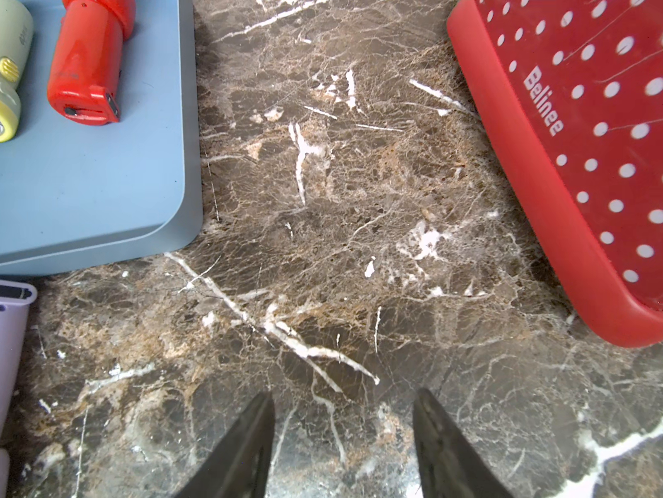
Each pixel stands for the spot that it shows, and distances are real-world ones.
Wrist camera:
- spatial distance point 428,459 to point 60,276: 25.1 cm
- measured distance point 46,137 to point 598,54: 37.5 cm
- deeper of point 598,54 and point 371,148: point 371,148
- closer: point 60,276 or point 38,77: point 60,276
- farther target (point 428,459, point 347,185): point 347,185
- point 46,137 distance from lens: 23.1 cm
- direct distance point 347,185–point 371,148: 3.7 cm
